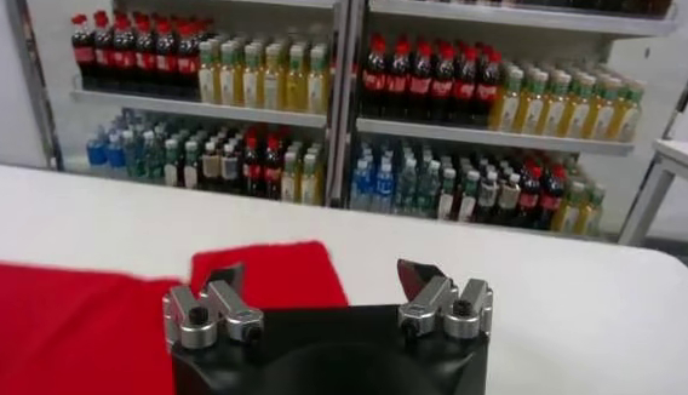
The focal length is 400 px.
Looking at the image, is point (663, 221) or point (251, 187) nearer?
point (251, 187)

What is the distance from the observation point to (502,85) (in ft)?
4.271

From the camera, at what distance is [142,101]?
4.343 feet

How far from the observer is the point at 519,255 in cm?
49.9

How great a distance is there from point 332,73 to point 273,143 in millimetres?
364

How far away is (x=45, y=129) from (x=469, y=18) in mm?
2138

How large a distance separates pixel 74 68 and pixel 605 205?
6.460 ft

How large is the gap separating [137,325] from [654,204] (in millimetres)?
1372

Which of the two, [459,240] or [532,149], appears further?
[532,149]

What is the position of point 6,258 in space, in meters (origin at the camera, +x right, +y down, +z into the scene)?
(-0.349, 0.063, 0.399)

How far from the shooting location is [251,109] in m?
1.324

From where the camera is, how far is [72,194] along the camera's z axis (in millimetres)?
535

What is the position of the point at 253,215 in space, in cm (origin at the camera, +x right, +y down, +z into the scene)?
(-12.0, 2.3, 52.8)

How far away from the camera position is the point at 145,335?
32.6 centimetres

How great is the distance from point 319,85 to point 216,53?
0.358 m

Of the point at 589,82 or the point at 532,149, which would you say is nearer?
the point at 589,82

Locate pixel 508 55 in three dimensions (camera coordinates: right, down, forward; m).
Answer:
(0.609, -0.528, 1.523)

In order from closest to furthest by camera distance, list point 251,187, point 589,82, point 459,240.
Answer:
point 459,240, point 589,82, point 251,187

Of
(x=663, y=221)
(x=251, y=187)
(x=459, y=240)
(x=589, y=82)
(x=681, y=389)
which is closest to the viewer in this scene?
(x=681, y=389)

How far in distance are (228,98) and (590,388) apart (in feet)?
4.183

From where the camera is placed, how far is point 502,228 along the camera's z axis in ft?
4.592

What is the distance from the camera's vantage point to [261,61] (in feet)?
4.359

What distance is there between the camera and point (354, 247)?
47.9 centimetres
